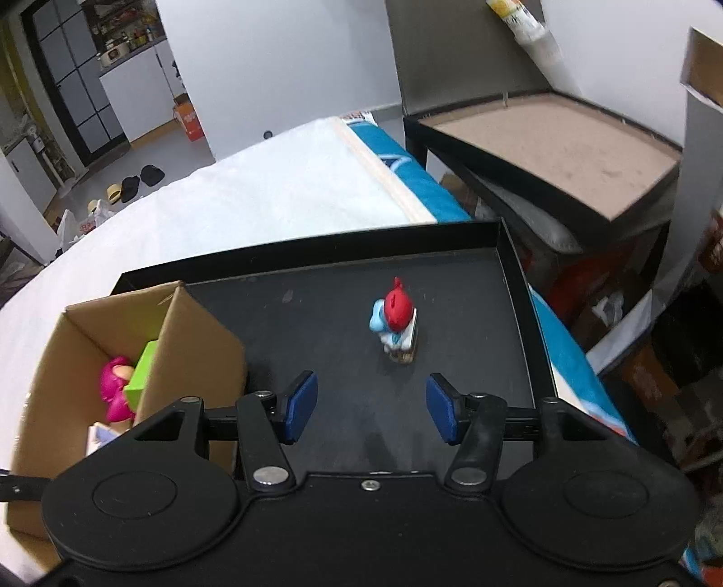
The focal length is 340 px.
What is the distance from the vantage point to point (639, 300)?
55.2cm

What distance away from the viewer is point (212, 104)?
3.788 ft

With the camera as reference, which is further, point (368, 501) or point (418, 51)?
point (418, 51)

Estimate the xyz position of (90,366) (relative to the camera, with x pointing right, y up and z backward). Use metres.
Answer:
(-0.247, -0.061, -0.216)

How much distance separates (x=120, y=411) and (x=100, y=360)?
6.4cm

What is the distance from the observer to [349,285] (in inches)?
11.42

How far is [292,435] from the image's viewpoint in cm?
9.0

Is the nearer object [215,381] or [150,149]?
[215,381]

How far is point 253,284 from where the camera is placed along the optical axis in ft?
1.018

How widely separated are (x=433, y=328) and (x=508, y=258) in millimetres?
85

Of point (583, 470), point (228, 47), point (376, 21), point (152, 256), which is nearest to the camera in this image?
point (583, 470)

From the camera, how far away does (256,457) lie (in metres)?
0.062

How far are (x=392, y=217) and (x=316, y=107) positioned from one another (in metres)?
1.315

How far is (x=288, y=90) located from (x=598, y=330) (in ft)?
4.717

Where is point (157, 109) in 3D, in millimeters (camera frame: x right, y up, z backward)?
(-1641, 1443, -1896)

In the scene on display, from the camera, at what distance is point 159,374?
0.472ft

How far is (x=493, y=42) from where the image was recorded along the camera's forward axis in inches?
20.32

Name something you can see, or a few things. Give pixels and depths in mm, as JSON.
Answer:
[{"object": "black-framed side table", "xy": [552, 148], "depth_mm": 427}, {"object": "red cap", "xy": [394, 325], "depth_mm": 205}, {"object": "tray", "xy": [473, 280], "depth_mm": 273}]
